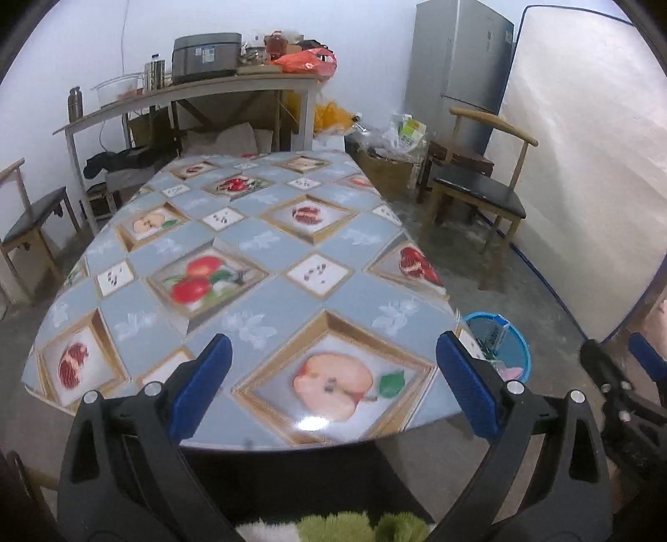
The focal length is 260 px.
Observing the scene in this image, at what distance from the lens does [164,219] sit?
1.277ft

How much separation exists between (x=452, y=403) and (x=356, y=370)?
9.7 cm

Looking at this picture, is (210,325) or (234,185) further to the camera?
(234,185)

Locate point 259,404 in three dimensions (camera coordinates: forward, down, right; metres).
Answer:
(0.184, 0.116, -0.063)

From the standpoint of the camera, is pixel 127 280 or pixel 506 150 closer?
pixel 127 280

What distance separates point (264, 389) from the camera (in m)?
0.195

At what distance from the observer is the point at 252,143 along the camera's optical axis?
128.6 centimetres

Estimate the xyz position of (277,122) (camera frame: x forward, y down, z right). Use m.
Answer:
(1.380, -0.879, -0.358)

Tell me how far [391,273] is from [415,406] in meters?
0.174

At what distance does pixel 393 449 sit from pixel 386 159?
145.7 centimetres

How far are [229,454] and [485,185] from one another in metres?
1.174

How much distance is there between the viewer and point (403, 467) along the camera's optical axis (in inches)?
19.40

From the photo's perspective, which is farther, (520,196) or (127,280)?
(520,196)

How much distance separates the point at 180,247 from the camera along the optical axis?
1.092 ft

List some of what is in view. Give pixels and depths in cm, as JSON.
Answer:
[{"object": "fruit-patterned tablecloth", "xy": [250, 259], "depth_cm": 32.6}, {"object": "cluttered side table", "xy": [188, 90], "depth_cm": 60.3}]

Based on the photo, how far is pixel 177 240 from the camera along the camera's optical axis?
0.342m

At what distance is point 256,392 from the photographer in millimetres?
192

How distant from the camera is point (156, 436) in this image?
4.3 cm
